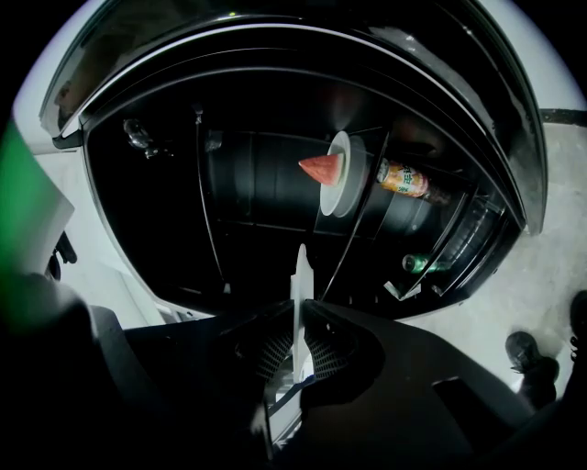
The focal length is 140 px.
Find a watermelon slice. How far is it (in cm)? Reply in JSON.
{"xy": [325, 169], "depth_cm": 19.6}
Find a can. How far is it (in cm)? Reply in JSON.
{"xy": [413, 263], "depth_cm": 34.0}
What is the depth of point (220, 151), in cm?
31.7
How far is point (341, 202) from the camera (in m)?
0.201
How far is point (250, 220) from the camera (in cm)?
43.9
